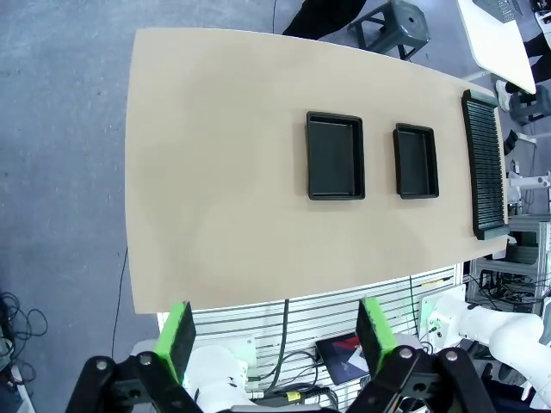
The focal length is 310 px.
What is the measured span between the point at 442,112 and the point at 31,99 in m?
1.778

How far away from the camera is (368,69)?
2.350 feet

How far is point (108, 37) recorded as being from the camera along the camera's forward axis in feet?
4.088

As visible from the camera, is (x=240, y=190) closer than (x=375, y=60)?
Yes

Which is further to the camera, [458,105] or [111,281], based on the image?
[111,281]

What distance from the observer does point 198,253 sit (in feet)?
1.934

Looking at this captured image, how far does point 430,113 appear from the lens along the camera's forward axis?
30.95 inches

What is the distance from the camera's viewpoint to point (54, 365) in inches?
46.81

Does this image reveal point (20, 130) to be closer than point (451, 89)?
No

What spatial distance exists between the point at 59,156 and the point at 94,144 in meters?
0.189

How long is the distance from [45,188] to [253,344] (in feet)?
3.982

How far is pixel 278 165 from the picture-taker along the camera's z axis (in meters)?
0.641

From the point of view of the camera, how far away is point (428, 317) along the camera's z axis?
3.109 ft

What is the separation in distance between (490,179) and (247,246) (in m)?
0.819

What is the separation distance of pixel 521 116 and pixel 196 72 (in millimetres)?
3206

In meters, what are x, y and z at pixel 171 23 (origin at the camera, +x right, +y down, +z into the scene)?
(-0.548, -0.979, 1.353)

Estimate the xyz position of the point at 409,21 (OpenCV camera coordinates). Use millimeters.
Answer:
(729, -1040, 1367)

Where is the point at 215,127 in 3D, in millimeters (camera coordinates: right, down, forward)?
(-121, -166, 597)

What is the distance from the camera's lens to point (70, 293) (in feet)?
4.047

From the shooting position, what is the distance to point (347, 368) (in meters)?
0.756

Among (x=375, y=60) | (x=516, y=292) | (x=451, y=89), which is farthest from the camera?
(x=516, y=292)

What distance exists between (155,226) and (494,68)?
1.315 m

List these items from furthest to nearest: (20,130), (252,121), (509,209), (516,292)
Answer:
(509,209)
(516,292)
(20,130)
(252,121)
